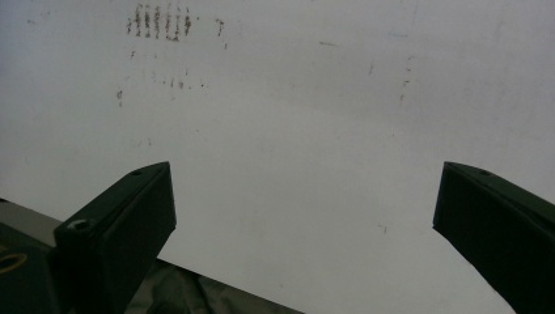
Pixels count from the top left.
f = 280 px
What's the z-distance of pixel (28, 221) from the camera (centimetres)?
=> about 35.4 centimetres
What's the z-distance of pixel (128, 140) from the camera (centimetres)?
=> about 29.4 centimetres
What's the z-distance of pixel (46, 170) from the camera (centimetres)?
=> about 33.3 centimetres
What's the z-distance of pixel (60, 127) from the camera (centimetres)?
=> about 31.8 centimetres
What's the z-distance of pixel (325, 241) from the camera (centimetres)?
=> about 24.7 centimetres
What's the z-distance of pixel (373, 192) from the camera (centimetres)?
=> about 23.1 centimetres
